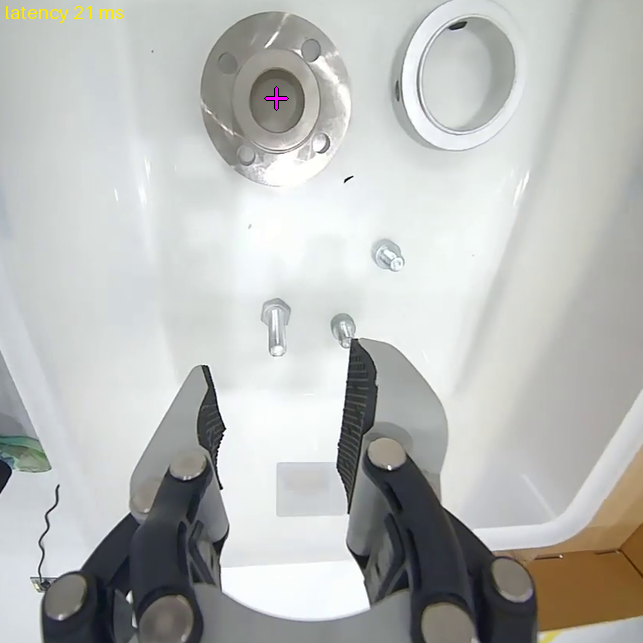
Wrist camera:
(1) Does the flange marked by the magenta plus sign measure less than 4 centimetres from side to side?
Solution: No
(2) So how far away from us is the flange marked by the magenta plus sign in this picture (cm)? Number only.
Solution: 12.5
